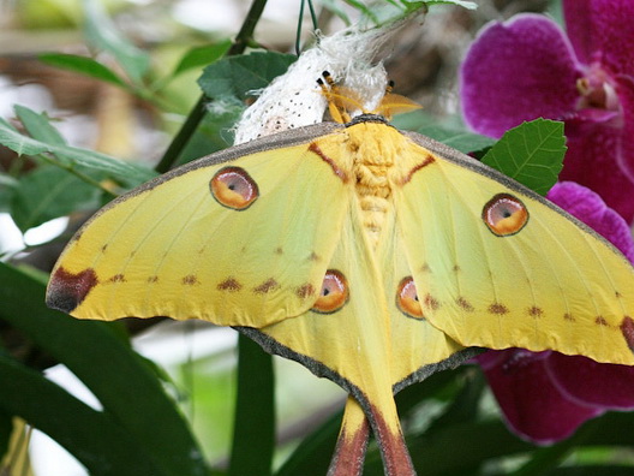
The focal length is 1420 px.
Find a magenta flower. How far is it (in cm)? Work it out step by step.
Position in the image: (582, 380)
Edge pixels: (542, 442), (628, 228)
Apparent size = sqrt((628 - 542)^2 + (442 - 228)^2) = 231 px
Physical size ≈ 7.1 cm
Distance from the camera = focal length * physical size / apparent size = 1420 * 7.1 / 231 = 43.6 cm
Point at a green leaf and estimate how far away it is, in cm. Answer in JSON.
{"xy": [250, 430], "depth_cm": 46.9}
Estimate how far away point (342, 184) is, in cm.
36.5
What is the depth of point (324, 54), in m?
0.39
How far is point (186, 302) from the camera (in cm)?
35.0
